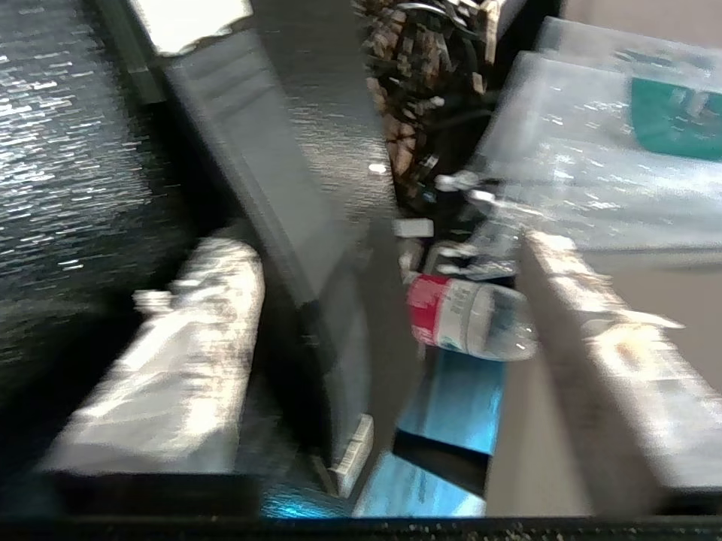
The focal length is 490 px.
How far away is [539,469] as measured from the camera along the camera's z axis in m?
0.516

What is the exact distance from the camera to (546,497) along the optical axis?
0.505 m

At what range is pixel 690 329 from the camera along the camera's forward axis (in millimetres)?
444

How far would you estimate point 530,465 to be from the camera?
525 millimetres
